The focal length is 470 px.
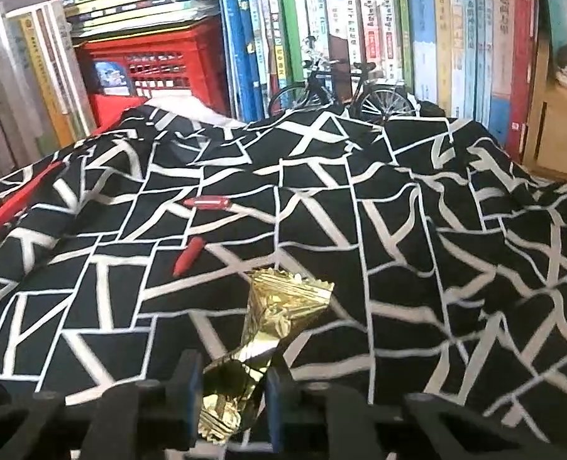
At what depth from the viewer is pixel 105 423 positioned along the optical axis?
7.2cm

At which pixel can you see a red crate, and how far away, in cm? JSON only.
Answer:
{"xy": [155, 63], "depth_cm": 56.5}

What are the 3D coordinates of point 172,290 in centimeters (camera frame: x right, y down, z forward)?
(-9.0, 5.0, 37.3)

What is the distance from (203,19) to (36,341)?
0.39 m

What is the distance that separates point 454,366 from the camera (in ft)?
0.94

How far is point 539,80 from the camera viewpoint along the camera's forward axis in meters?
0.39

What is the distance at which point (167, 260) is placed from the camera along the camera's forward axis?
40.0cm

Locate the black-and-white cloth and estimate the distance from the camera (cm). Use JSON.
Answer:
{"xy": [489, 290], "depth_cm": 33.3}

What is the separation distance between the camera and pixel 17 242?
400 millimetres

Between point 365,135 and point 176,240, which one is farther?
point 365,135

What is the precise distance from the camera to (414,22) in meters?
0.47

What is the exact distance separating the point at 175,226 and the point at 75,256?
10.4 centimetres

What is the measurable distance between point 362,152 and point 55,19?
433 millimetres

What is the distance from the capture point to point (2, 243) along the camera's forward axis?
40.4cm

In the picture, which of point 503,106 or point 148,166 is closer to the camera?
point 503,106

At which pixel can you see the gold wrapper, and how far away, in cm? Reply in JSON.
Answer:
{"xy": [263, 347], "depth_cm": 13.7}

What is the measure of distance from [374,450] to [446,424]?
1.8 cm

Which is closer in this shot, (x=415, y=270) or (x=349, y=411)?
(x=349, y=411)

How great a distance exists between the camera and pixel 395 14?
45.3cm

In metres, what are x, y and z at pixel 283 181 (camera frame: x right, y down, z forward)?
(0.000, -0.049, 0.474)
